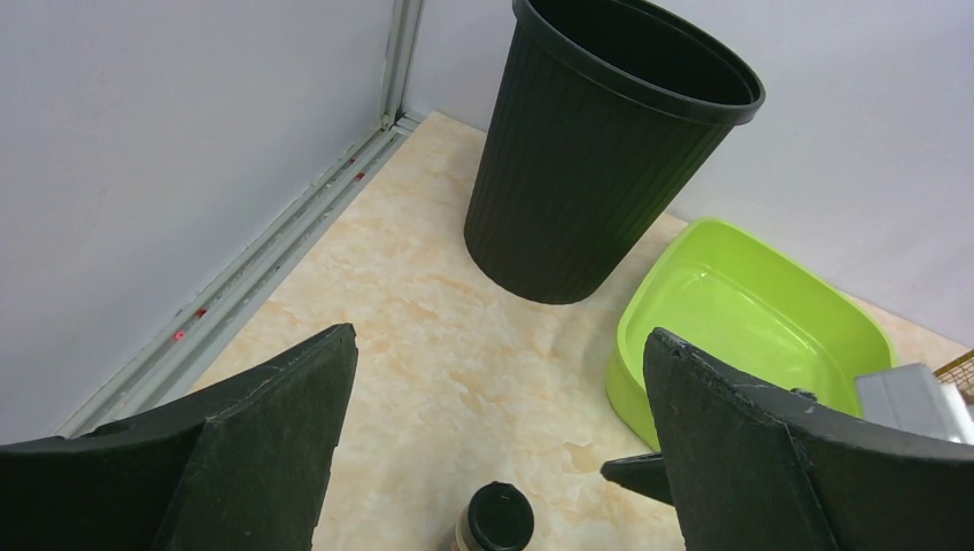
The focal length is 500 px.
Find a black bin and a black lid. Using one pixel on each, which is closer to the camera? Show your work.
Black bin: pixel (627, 94), depth: about 36.1 cm
Black lid: pixel (499, 511), depth: about 28.8 cm
Comparison: 28.8 < 36.1
Closer: black lid
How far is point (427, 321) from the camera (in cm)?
49.7
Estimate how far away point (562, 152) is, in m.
0.421
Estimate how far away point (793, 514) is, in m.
0.073
